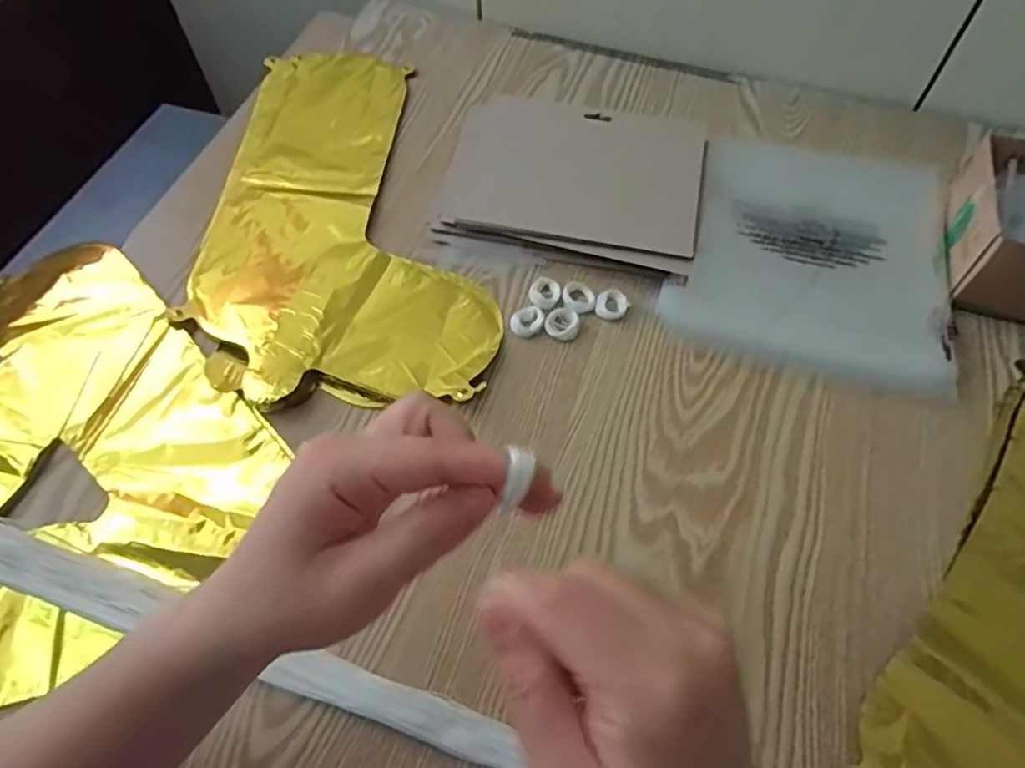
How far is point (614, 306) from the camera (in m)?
0.496
